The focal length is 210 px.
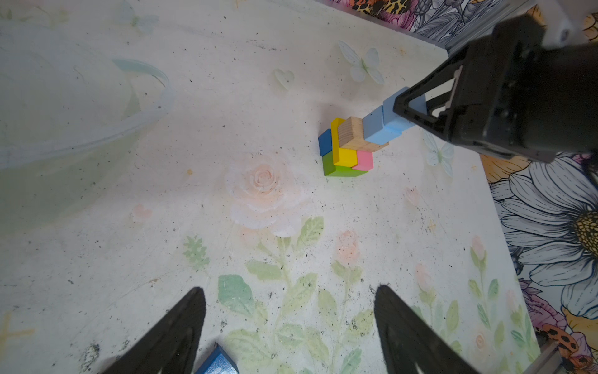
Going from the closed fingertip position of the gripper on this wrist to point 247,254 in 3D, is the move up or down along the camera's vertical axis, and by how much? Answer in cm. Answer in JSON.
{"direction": "down", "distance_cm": 3.0}

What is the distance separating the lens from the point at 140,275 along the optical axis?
20.1cm

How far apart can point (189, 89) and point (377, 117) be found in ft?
0.756

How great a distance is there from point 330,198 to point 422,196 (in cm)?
20.9

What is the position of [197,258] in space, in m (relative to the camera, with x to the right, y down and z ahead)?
(-0.100, 0.078, 0.223)

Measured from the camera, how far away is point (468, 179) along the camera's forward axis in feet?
1.567

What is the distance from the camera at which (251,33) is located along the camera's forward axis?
320 millimetres

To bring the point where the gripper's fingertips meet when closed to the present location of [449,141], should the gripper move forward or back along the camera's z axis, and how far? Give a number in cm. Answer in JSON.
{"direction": "forward", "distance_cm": 6.1}

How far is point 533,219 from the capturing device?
501 mm

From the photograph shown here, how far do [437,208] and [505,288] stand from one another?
0.234 meters

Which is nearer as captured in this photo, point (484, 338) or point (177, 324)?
point (177, 324)

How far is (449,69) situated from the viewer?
0.163m

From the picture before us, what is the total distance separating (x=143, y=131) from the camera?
230 mm

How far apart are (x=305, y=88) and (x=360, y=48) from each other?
179mm

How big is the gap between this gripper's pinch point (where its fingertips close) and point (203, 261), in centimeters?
16.5

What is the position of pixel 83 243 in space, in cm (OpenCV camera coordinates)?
(-18.8, 5.3, 19.0)

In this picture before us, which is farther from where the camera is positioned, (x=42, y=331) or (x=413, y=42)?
(x=413, y=42)

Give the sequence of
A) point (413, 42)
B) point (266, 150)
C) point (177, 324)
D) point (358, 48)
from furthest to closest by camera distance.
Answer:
point (413, 42)
point (358, 48)
point (266, 150)
point (177, 324)

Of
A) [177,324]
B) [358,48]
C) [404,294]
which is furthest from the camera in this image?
[358,48]

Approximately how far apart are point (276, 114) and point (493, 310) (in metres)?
0.538

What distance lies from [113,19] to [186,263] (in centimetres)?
27.5

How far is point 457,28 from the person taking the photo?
56.9cm

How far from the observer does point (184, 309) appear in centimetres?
7.7

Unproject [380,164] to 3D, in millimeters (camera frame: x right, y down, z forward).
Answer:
(157, -27, 370)

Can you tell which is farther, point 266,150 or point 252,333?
point 266,150

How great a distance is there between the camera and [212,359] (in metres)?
0.199

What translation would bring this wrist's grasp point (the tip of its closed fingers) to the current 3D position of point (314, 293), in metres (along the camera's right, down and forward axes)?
(0.030, 0.084, 0.174)
